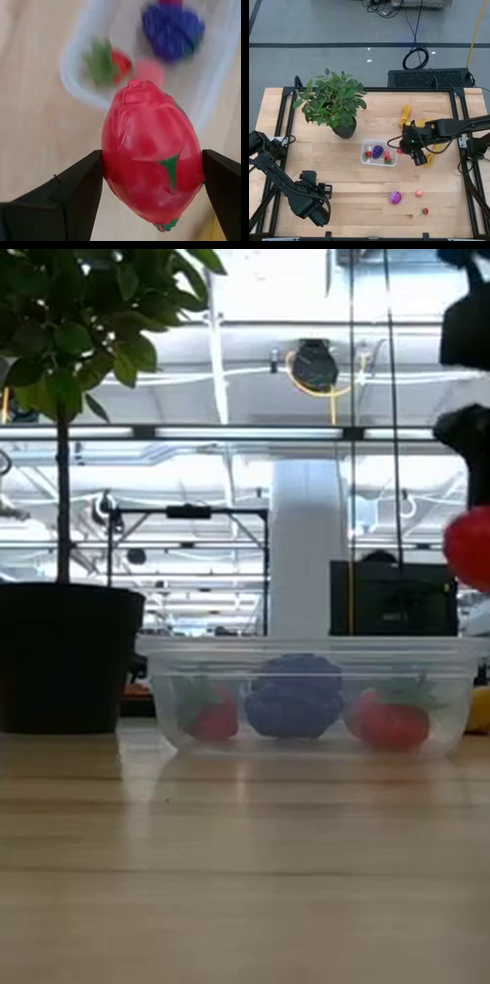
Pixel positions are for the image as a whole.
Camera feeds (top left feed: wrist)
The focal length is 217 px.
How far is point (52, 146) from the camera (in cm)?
20.0
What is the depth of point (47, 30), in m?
0.203
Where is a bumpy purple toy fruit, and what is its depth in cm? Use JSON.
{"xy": [173, 29], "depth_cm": 17.9}
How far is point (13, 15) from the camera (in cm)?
19.8
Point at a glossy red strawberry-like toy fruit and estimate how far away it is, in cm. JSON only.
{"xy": [151, 153], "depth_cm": 8.3}
